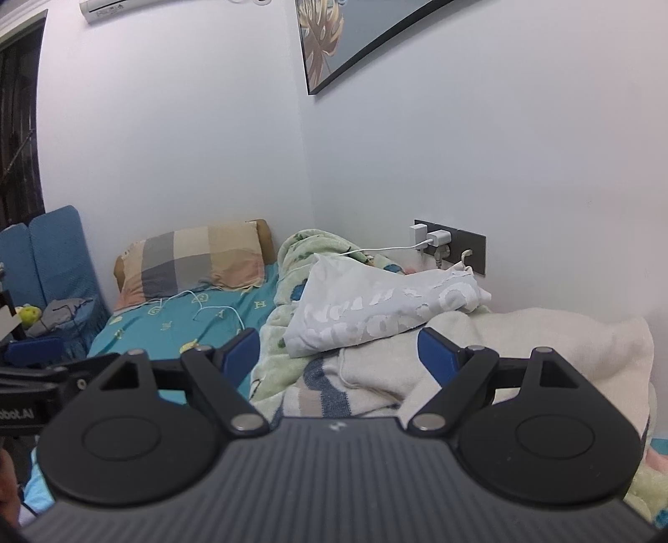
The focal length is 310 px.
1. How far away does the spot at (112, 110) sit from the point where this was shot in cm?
around 120cm
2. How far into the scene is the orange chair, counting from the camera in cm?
orange chair not visible
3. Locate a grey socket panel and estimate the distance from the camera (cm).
(472, 242), 64cm
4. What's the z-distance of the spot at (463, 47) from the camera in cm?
around 50cm
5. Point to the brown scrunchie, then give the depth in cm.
can't see any brown scrunchie
